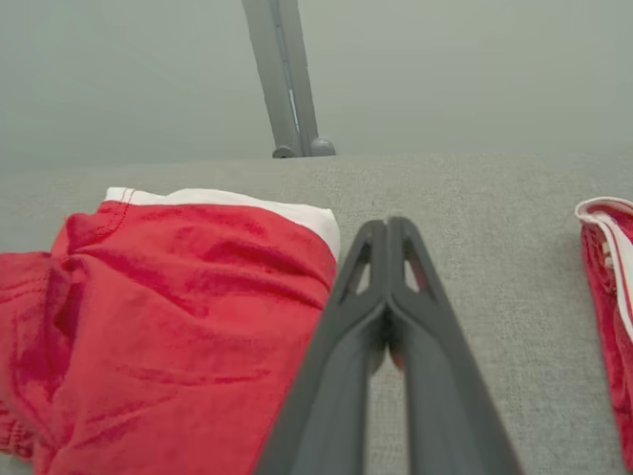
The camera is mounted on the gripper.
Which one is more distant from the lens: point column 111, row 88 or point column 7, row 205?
point column 111, row 88
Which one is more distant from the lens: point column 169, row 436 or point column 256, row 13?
point column 256, row 13
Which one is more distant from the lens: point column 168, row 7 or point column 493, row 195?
point column 168, row 7
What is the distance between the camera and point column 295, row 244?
24.5 cm
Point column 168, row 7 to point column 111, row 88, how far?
17.5 cm
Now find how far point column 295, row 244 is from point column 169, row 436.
10.1 cm
